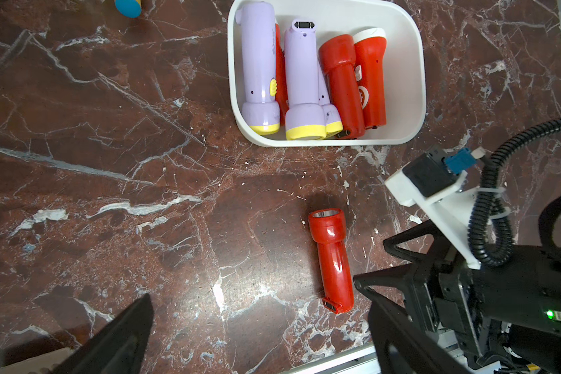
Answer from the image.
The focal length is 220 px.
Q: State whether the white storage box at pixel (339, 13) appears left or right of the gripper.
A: right
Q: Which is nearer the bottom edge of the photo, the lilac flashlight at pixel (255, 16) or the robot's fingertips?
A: the robot's fingertips
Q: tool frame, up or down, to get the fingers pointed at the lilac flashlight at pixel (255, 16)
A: up
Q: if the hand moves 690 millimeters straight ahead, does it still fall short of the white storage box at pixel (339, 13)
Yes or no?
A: no
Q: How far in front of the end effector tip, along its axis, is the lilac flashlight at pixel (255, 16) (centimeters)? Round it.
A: 20 centimeters
